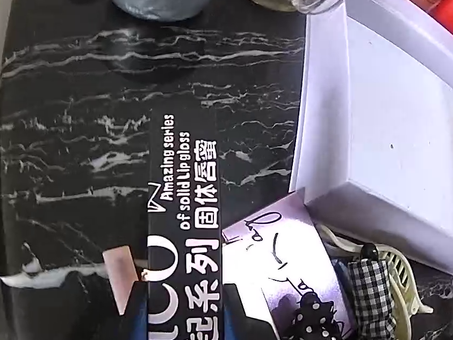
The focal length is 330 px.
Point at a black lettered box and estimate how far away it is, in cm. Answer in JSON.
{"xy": [184, 217], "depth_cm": 10.9}
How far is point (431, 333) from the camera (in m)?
0.187
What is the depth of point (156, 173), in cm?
11.2
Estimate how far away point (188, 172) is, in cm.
11.3
